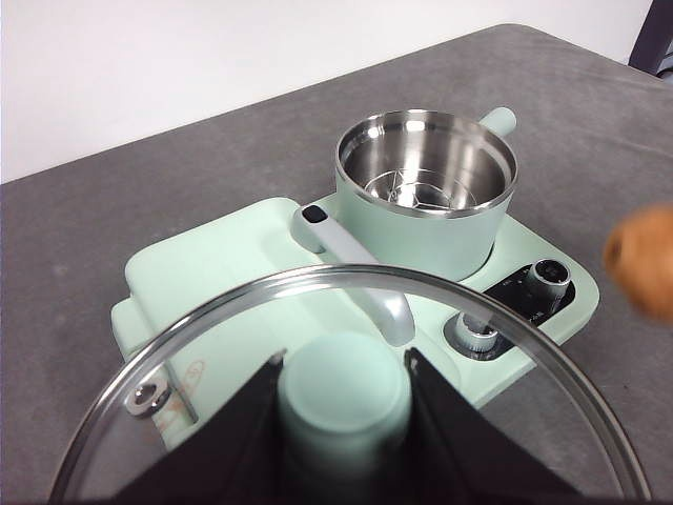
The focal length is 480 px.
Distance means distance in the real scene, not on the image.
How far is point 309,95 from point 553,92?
0.403m

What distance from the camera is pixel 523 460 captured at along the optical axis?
2.92 inches

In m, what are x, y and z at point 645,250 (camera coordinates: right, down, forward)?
(0.185, -0.001, 0.295)

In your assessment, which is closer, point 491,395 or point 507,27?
point 491,395

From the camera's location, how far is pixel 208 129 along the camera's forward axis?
0.711 metres

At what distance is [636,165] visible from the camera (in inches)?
25.70

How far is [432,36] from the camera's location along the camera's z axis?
90.7cm

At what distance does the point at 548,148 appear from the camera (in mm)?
679

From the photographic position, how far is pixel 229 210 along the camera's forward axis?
22.82 inches

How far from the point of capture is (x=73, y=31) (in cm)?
56.1

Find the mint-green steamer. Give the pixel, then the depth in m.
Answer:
[427,186], 0.487 m

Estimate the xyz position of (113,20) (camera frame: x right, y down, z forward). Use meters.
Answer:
(-0.280, -0.281, 0.580)

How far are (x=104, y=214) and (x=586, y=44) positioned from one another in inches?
48.73

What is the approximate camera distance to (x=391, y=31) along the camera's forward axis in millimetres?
844

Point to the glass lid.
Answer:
(189,326)

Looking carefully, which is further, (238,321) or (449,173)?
(449,173)

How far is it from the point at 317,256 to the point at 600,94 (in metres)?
0.646

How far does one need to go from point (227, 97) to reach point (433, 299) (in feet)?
2.103
